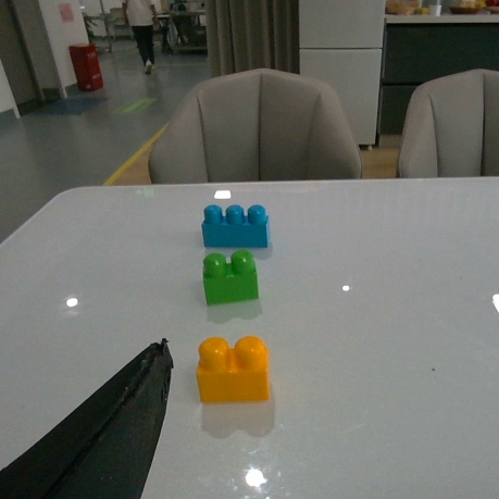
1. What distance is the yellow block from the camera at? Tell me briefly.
About 0.378m.
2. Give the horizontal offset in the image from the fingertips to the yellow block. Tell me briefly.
Looks like 0.063m to the left.
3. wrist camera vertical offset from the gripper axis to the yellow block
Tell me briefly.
You need 0.215m down.
